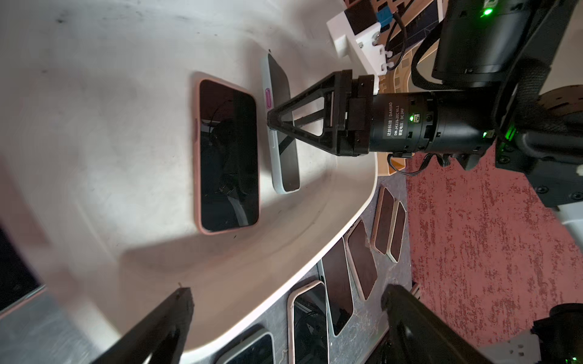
- remaining stroke from the jaw tips to the pink-cased phone at (199, 76): 17.2 cm
- left or right from the gripper to the pink-cased phone at (199, 76): left
- the pink-cased phone at (199, 76) vertical offset from gripper line, end-effector frame: up: 8.3 cm
